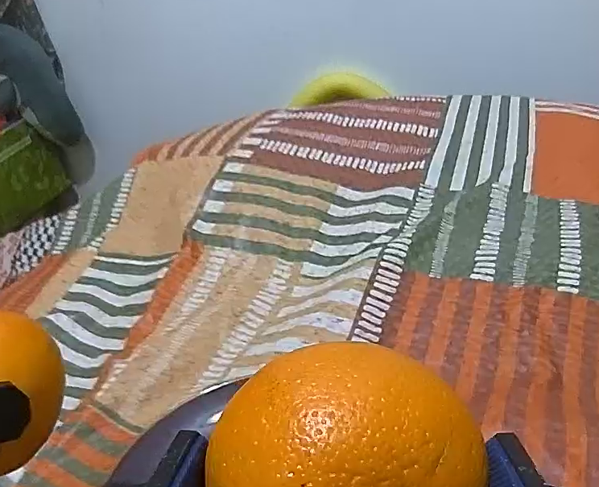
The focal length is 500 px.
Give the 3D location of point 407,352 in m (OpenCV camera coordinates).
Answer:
(0.071, 0.071, 0.316)

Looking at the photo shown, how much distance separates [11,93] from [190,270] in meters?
1.30

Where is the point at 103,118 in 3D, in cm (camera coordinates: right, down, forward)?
(-63.2, -41.7, 149.2)

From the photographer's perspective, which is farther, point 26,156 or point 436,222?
point 26,156

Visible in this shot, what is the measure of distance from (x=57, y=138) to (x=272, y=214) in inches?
50.44

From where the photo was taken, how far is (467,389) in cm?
28.1

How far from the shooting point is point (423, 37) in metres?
1.11

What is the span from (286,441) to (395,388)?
0.084 feet

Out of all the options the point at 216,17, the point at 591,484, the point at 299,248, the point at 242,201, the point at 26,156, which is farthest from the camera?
the point at 26,156

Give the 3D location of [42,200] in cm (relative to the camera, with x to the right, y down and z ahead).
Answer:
(-83.9, -16.4, 147.5)

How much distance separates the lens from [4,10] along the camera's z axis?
1.26 m

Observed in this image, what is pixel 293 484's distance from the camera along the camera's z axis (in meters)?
0.09

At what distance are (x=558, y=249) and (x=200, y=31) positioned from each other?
3.880ft

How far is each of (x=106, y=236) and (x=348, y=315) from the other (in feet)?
1.01

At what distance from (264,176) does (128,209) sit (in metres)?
0.16

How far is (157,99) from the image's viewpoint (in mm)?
1408

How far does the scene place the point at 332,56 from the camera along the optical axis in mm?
1202

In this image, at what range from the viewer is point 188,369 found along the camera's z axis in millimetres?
336

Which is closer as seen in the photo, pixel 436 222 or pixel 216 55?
pixel 436 222

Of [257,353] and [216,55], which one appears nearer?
[257,353]

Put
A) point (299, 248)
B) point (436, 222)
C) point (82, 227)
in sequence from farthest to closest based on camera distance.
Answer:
point (82, 227), point (299, 248), point (436, 222)

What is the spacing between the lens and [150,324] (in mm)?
391

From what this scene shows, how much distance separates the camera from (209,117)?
4.563ft
